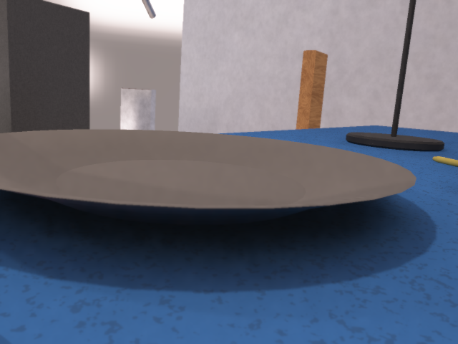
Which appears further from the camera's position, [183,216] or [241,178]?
[241,178]

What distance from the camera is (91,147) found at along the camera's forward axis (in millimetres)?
293

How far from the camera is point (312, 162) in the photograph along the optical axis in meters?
0.28

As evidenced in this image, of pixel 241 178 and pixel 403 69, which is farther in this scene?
pixel 403 69

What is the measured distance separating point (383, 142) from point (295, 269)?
1.572 ft

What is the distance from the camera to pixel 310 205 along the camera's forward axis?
123 millimetres

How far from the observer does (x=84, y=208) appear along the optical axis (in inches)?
6.20

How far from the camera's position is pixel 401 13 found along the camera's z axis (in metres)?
2.74

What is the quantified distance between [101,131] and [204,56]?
4631 millimetres

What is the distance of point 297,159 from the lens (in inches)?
11.65

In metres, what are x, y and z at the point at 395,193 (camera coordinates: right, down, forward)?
(0.065, 0.008, 0.150)

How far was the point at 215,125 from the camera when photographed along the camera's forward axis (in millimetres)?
4631

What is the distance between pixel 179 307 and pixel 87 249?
5.0 cm

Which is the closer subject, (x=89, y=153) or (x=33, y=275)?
(x=33, y=275)

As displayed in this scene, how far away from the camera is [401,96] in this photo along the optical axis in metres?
0.60

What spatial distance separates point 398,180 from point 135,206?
0.438 feet

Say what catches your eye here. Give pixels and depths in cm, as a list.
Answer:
- plate (189,175): 25.1 cm

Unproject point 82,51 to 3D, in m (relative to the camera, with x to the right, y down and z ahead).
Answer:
(-0.988, -0.814, 2.602)
